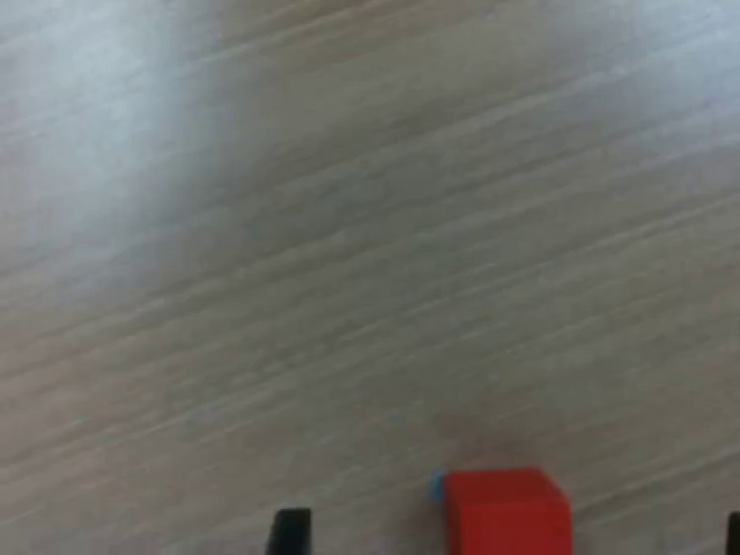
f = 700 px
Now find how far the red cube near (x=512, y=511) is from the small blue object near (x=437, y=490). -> They're about 2.9 centimetres apart.
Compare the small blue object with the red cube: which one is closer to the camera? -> The red cube is the nearer one.
